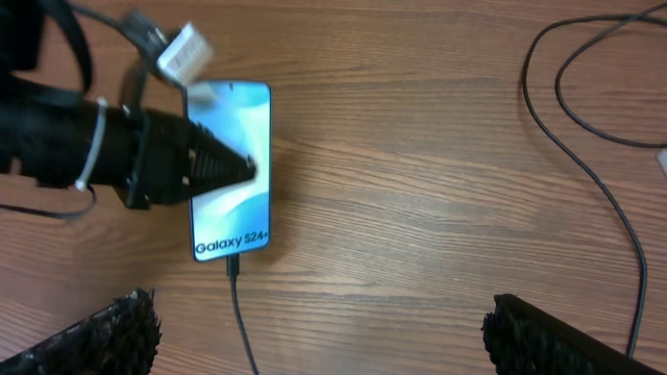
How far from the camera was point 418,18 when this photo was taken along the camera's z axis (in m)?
0.478

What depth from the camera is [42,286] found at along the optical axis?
1.479 feet

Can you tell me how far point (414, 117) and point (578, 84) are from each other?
20.7 cm

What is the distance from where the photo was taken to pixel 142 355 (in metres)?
0.085

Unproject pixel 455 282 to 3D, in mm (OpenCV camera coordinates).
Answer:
(141, 109, 379)

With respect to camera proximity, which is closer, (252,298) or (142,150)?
(142,150)

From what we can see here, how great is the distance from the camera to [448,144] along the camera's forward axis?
0.423 meters

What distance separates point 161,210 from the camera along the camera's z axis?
45.5 centimetres

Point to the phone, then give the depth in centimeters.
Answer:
(242, 208), 32.2 centimeters

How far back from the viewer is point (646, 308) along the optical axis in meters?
0.346

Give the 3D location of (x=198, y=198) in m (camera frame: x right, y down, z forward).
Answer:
(-0.117, 0.011, 0.299)

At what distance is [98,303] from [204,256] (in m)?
0.243

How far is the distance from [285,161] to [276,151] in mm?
20

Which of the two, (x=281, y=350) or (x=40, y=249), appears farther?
(x=40, y=249)

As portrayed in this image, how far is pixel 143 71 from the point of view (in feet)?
0.814

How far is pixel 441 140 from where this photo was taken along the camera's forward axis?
425mm

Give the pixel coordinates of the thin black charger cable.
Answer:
(236, 297)

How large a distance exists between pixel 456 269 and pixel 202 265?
0.309 metres

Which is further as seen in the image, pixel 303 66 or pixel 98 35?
pixel 98 35
